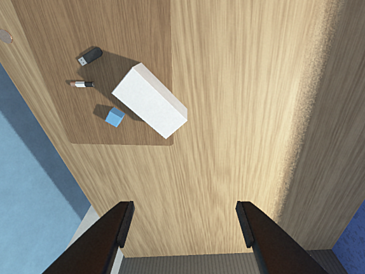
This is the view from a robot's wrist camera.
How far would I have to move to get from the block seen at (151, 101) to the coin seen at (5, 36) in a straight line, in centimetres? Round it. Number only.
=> 29
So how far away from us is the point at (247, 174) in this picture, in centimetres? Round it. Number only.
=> 46
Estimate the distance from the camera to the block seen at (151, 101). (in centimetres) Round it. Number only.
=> 29
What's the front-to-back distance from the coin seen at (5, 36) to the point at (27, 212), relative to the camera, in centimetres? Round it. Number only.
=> 35
